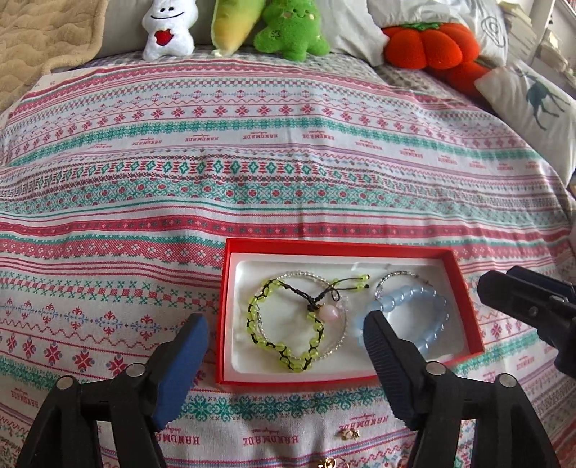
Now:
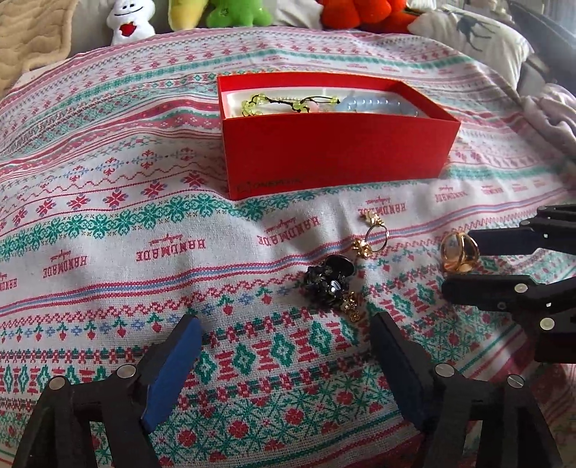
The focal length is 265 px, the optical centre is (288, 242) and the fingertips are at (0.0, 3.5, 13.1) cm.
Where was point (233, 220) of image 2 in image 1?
[224, 427]
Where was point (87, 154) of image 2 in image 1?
[86, 279]
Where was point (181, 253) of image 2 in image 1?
[179, 444]
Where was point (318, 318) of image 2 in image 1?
out of view
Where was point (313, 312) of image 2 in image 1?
out of view
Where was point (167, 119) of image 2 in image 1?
[173, 244]
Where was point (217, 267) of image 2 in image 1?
[207, 462]
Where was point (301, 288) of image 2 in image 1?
out of view
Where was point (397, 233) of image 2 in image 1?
[368, 444]
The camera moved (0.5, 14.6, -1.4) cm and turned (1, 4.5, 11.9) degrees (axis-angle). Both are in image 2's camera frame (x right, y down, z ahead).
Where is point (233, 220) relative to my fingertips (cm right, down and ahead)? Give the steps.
Match in image 1: (224, 427)
Lens distortion: too large to triangulate
Depth ≈ 15.1 cm
Right of the camera = (x - centre x) × depth / focal length = (233 - 288) × 15.1 / 265 = -3.1 cm
Down from the camera = (y - centre y) × depth / focal length = (220 - 242) × 15.1 / 265 = -1.3 cm
Offset = (right, down, depth) - fingertips = (-3.1, -1.3, 15.1) - (0.0, 3.5, 13.1) = (-3.1, -4.8, 2.0) cm
Is that point where the fingertips would close? no
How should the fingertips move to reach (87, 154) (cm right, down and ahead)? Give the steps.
Match in image 1: (86, 279)
Lens distortion: too large to triangulate
Depth ≈ 17.0 cm
Right of the camera ≈ -17.3 cm
Down from the camera ≈ -7.6 cm
Offset = (right, down, depth) - fingertips = (-17.3, -7.6, 17.0) - (0.0, 3.5, 13.1) = (-17.3, -11.1, 3.9) cm
Is that point where the fingertips would close? no
